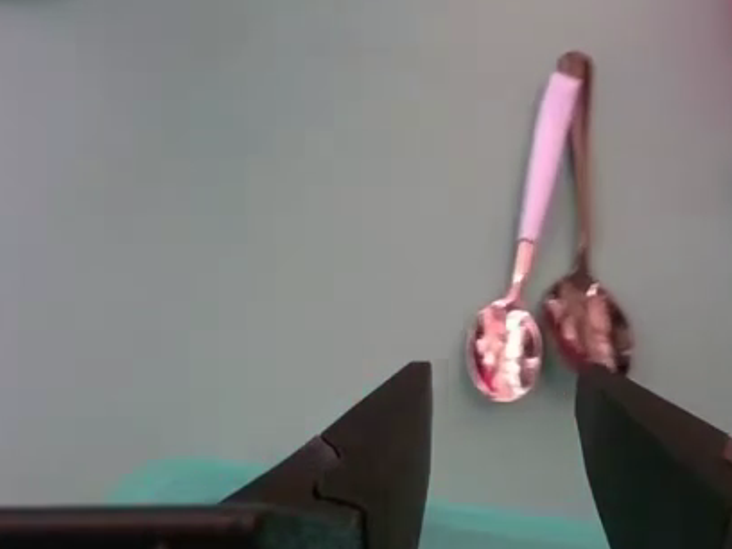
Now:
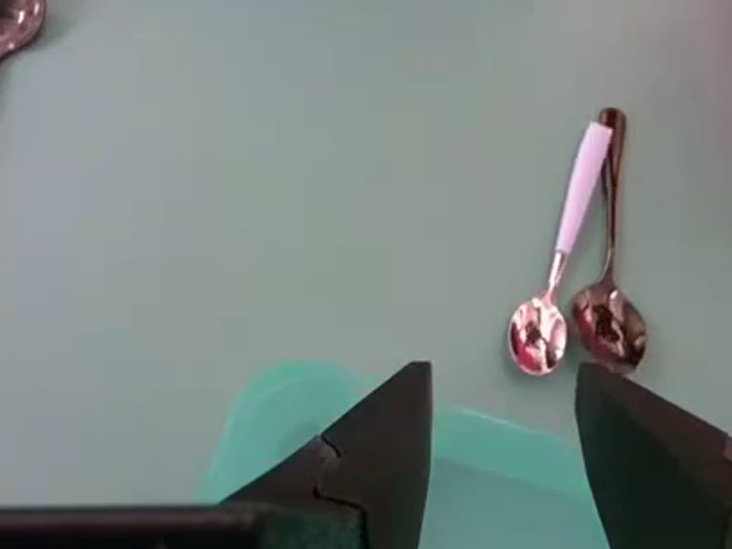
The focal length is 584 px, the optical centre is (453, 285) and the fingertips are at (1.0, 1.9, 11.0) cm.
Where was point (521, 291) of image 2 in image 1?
[482, 294]
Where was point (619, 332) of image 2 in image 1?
[603, 334]
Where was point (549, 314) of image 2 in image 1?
[518, 320]
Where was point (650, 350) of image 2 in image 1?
[639, 353]
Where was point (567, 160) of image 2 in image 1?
[527, 123]
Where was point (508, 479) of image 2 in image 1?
[482, 534]
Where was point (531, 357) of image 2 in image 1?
[499, 378]
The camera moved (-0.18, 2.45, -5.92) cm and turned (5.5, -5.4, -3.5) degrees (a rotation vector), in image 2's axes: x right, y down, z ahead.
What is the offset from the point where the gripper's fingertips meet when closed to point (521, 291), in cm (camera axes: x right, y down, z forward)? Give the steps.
Match in image 1: (482, 294)
Lens distortion: small
Corrected for the turn = (482, 294) rotated by (-5.5, 5.4, 3.5) degrees = (536, 354)
Shift in y = 354 - 291 = 63 px
Pixels from centre = 354 - 285 = 69 px
Depth = (focal length * move down - pixels from centre * move ahead) / shift = (584 * 2.45 - 69 * (-5.92)) / 63 = (1430.8 - (-408.48)) / 63 = 1839.28 / 63 = 29.2 cm
Right of the camera = (x - centre x) * depth / focal length = (521 - 453) * 29.2 / 584 = 3.4 cm
Down from the camera = (y - centre y) * depth / focal length = (291 - 285) * 29.2 / 584 = 0.3 cm
From the fingertips = (right, down, depth) - fingertips = (3.4, 0.3, 29.2) - (1.0, 1.9, 11.0) = (2.4, -1.6, 18.2) cm
Between the fingers? no
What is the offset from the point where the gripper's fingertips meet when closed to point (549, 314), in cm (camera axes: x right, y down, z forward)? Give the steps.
Match in image 1: (518, 320)
Lens distortion: small
Corrected for the turn = (518, 320) rotated by (-5.5, 5.4, 3.5) degrees = (571, 383)
Shift in y = 383 - 314 = 69 px
Pixels from centre = 383 - 285 = 98 px
Depth = (focal length * move down - pixels from centre * move ahead) / shift = (584 * 2.45 - 98 * (-5.92)) / 69 = (1430.8 - (-580.16)) / 69 = 2010.96 / 69 = 29.1 cm
Right of the camera = (x - centre x) * depth / focal length = (549 - 453) * 29.1 / 584 = 4.8 cm
Down from the camera = (y - centre y) * depth / focal length = (314 - 285) * 29.1 / 584 = 1.4 cm
From the fingertips = (right, down, depth) - fingertips = (4.8, 1.4, 29.1) - (1.0, 1.9, 11.0) = (3.8, -0.5, 18.1) cm
Between the fingers? no
